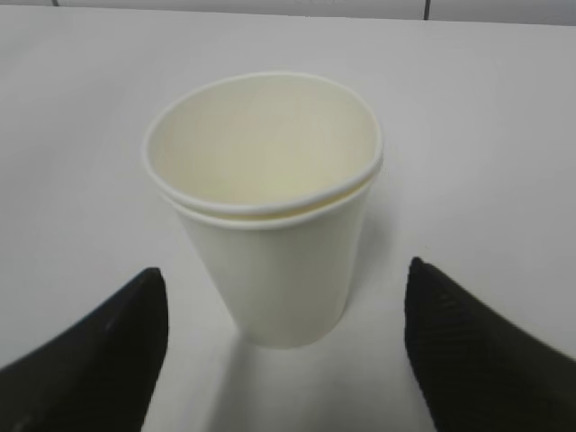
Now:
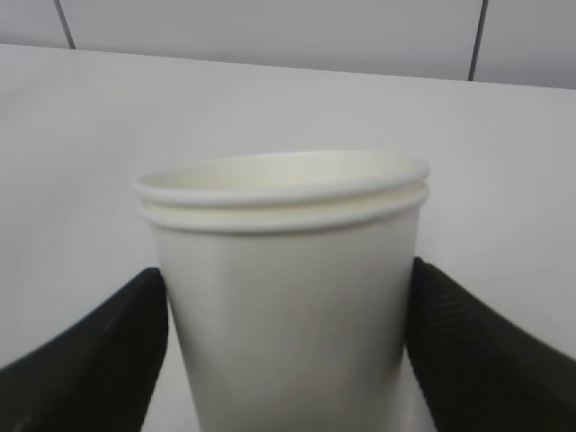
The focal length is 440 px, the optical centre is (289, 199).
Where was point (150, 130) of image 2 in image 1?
[140, 74]
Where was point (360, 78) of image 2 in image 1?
[328, 21]
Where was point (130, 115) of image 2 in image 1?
[120, 62]
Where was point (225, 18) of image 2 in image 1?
out of view
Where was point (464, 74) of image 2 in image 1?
[420, 11]
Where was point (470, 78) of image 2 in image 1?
[426, 17]
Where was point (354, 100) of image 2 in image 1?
[322, 40]
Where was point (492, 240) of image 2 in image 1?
[434, 145]
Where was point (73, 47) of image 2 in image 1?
[57, 4]
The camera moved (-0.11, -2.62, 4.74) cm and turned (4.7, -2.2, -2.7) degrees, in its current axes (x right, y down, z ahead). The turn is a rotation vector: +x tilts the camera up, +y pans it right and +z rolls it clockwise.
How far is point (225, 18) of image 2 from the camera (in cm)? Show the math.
Match in image 1: out of view, so can't triangulate
Depth ≈ 40.7 cm
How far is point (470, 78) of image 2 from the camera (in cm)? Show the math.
Match in image 1: (426, 17)
Lens distortion: small
Corrected for the turn = (426, 17) rotated by (-4.7, 2.2, 2.7) degrees = (448, 63)
Shift in x = 448 - 470 = -22 px
Pixels from centre = 448 - 289 = 159 px
Depth = (focal length * move right - pixels from centre * move ahead) / shift = (440 * (-0.11) - 159 * 4.74) / (-22) = (-48.4 - 753.66) / (-22) = -802.06 / (-22) = 36.5 cm
